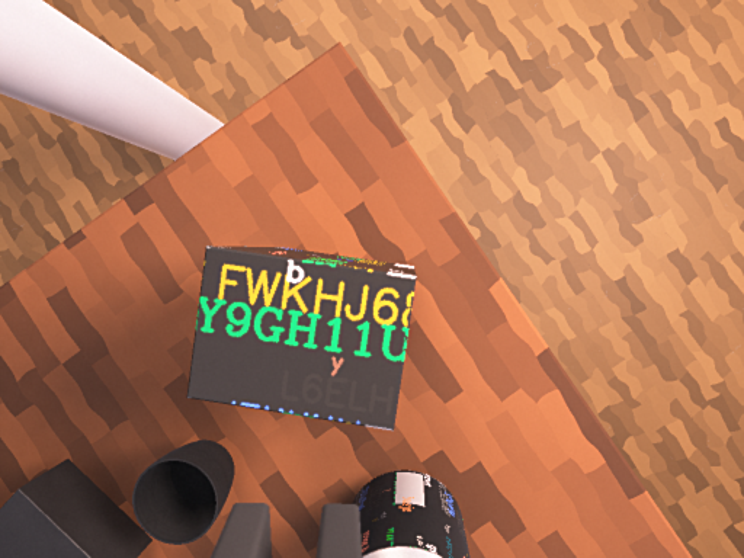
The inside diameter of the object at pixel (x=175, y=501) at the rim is 4.8 cm.
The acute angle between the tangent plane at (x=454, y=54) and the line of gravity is 90°.
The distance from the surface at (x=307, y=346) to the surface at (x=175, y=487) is 21.5 cm.
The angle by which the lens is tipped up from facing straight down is 4°.
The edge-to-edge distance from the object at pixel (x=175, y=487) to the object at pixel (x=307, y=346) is 7.1 cm.
